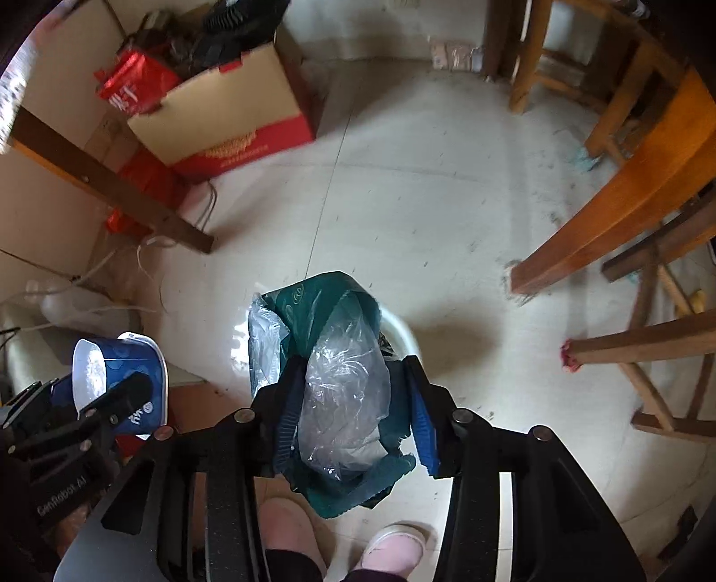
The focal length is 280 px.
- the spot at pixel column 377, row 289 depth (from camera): 0.501 meters
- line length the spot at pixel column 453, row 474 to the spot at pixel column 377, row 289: 0.447 meters
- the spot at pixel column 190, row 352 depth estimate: 0.547 meters
